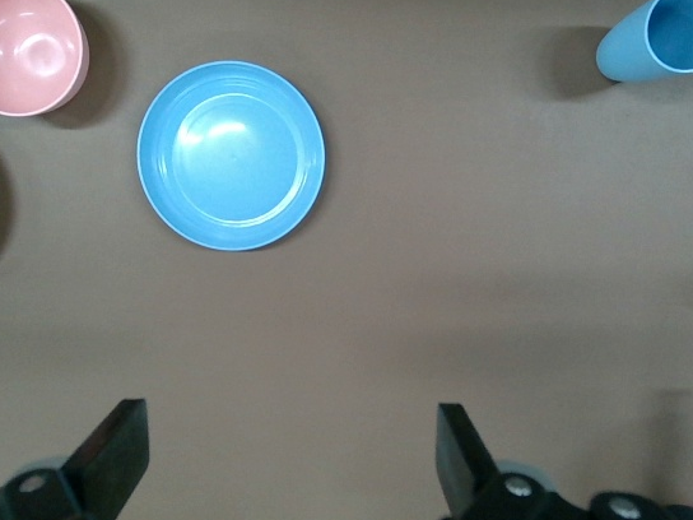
Does the blue plate at <231, 156> stretch wider than 10 cm? Reply YES or NO.
Answer: YES
What's the camera's distance to the blue plate at <231, 156>?
Answer: It's about 54.1 cm away.
I want to know how far the blue plate at <231, 156> is from the pink bowl at <15, 45>.
Answer: 25.3 cm
What's the depth to the pink bowl at <15, 45>?
Answer: Roughly 51.6 cm from the viewpoint.
